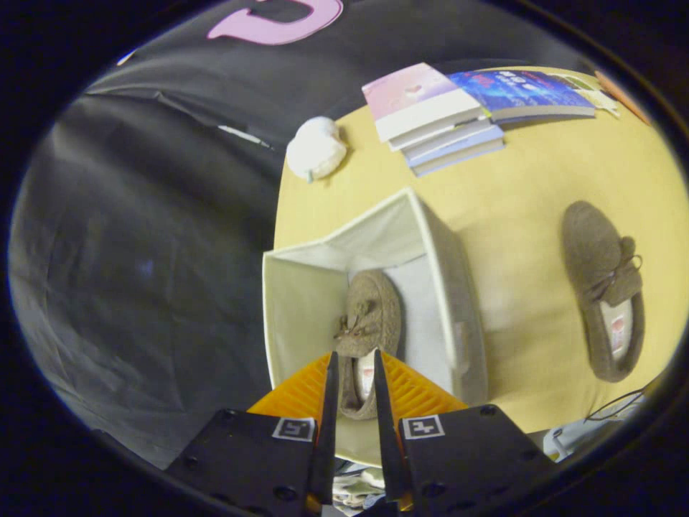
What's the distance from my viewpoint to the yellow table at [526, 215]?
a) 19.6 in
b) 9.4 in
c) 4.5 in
b

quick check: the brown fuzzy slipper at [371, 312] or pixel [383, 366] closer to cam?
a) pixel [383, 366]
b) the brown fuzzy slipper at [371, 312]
a

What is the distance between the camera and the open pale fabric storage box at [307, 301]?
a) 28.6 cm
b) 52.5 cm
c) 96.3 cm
a

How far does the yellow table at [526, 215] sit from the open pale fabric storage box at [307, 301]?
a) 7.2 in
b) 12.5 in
b

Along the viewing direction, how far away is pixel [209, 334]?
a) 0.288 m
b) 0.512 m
b

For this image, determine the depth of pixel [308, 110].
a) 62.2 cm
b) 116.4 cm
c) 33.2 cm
a

